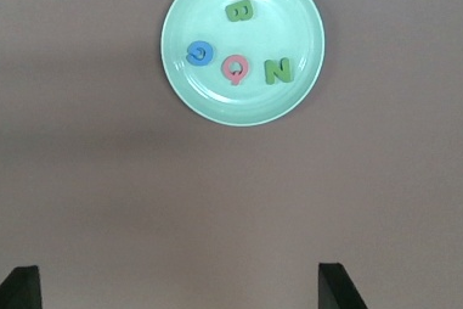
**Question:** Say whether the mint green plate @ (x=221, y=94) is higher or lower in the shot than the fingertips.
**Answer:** higher

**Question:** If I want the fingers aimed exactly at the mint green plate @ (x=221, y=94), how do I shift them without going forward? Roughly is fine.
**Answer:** right 0.03 metres; up 0.02 metres

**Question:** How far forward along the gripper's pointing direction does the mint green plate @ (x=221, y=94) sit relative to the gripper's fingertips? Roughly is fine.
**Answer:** approx. 0.45 metres

